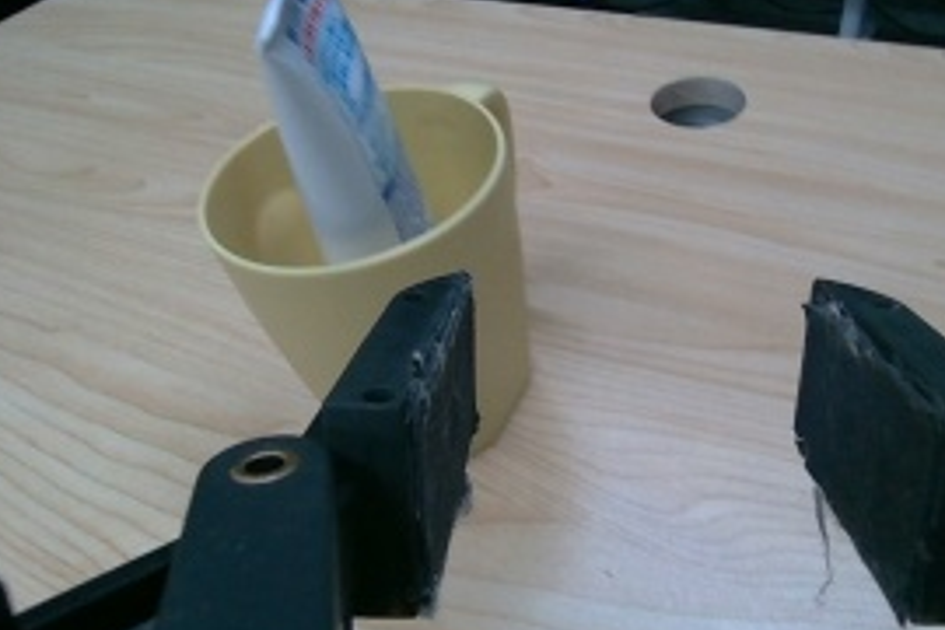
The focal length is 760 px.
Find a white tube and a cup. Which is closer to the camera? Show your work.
White tube: pixel (337, 131), depth ≈ 16.7 cm
Cup: pixel (316, 302), depth ≈ 19.0 cm
Comparison: 16.7 < 19.0
Closer: white tube
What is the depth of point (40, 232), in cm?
38.3
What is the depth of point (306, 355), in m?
0.213
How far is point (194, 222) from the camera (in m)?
0.374
